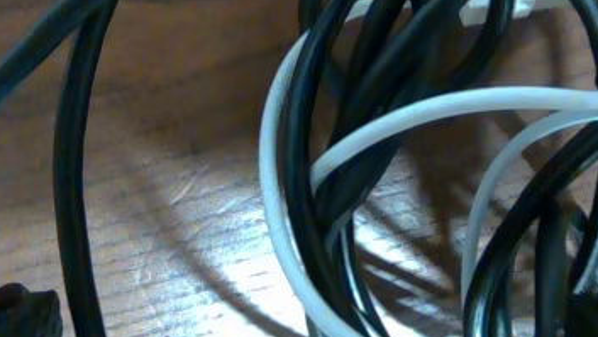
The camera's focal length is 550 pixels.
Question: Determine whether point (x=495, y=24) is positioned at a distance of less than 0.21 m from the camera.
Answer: yes

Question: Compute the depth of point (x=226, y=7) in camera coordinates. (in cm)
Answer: 11.0 cm

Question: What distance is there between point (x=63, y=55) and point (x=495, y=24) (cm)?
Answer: 8.7 cm

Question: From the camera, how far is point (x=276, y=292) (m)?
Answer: 0.128 m

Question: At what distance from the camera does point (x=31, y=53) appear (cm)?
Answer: 10.7 cm

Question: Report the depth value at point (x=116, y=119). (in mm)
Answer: 115 mm

